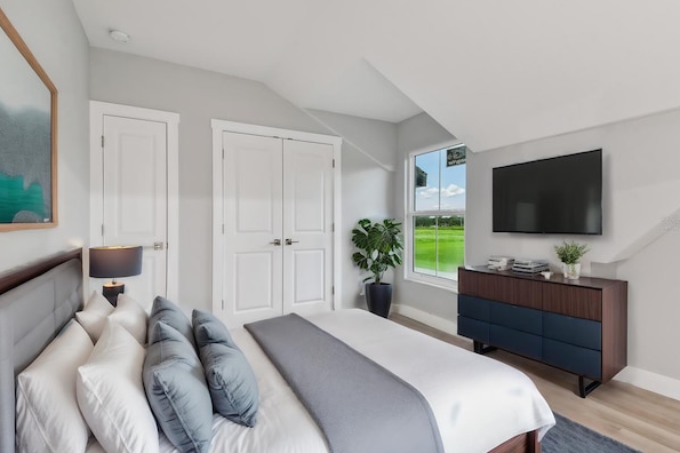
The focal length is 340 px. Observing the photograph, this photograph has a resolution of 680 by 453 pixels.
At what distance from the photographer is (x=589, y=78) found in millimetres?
2277

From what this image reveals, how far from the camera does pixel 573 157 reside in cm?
272

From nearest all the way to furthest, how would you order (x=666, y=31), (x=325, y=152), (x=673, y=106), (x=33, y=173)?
(x=33, y=173) < (x=666, y=31) < (x=673, y=106) < (x=325, y=152)

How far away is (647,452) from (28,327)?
2.96 m

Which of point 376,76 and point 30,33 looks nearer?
point 30,33

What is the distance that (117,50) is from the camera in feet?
10.0

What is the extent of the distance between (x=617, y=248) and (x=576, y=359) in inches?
34.8

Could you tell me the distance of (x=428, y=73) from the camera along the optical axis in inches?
109

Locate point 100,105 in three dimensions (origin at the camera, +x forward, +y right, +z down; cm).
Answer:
(297, -215, -108)

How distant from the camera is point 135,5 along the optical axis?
242cm

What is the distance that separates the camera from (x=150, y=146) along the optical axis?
3.19 metres

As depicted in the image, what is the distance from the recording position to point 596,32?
78.6 inches

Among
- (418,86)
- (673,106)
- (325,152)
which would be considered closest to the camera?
(673,106)

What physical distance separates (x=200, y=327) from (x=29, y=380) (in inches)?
27.2

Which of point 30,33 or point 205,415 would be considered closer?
point 205,415

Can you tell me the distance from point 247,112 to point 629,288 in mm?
3810

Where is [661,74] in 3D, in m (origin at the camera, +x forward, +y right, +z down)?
(2.08, 1.98, -0.94)

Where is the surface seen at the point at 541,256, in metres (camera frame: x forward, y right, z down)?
(3.05, 1.82, 0.27)

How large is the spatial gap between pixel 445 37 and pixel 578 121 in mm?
1266

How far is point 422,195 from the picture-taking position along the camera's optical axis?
4.43m

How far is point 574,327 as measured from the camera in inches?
96.0

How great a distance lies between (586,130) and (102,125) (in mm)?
4138

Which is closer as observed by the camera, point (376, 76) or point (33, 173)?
point (33, 173)
